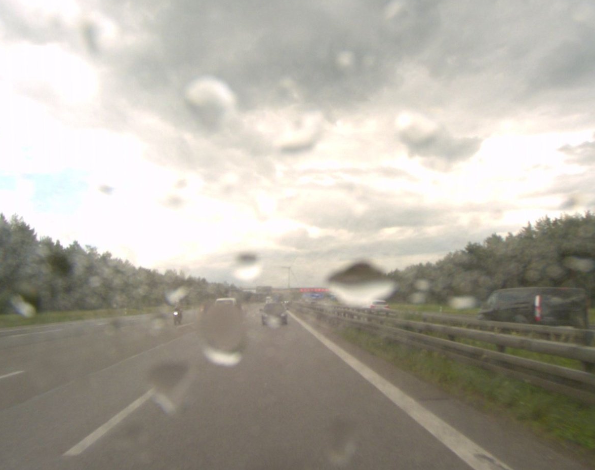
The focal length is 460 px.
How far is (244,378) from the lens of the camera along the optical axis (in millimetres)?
9470

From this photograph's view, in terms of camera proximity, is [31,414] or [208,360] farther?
[208,360]

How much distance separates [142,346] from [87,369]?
234 inches

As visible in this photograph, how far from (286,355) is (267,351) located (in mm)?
2289

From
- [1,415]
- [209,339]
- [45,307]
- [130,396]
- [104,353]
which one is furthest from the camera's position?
[45,307]

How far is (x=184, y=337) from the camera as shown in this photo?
20.6 m

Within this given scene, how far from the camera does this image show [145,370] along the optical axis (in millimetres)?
10388

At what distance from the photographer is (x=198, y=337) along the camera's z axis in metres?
20.1

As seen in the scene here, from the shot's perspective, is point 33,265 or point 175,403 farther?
point 33,265

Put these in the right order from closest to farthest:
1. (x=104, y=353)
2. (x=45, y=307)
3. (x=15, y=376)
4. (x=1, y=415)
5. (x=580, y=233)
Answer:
(x=1, y=415) < (x=15, y=376) < (x=104, y=353) < (x=45, y=307) < (x=580, y=233)

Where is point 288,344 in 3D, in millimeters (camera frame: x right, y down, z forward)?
(-402, 3855, 15678)

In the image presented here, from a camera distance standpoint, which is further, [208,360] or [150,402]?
[208,360]

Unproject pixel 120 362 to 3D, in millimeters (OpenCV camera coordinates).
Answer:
(-4959, 3531, 12073)

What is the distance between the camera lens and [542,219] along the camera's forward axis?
8373 centimetres

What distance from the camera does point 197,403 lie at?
6.98m

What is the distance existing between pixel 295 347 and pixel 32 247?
2272 inches

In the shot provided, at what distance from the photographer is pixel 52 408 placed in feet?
21.8

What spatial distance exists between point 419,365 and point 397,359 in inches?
59.1

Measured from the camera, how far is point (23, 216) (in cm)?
7058

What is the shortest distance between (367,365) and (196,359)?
512cm

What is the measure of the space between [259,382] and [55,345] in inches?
501

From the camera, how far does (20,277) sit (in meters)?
57.0

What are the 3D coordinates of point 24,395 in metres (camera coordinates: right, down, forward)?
(-5.06, 2.94, 7.78)
